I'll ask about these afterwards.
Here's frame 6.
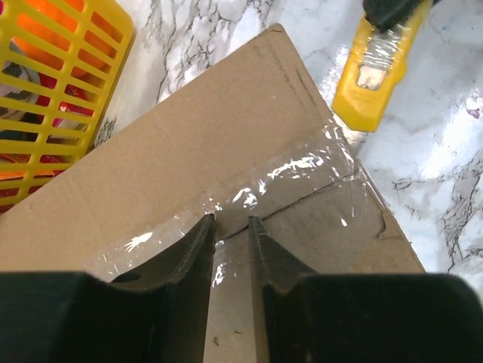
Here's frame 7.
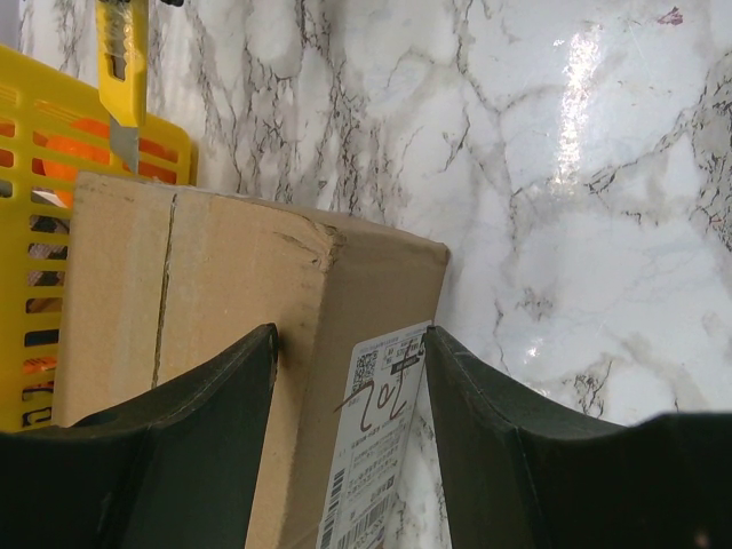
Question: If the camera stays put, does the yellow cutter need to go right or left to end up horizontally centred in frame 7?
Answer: Right

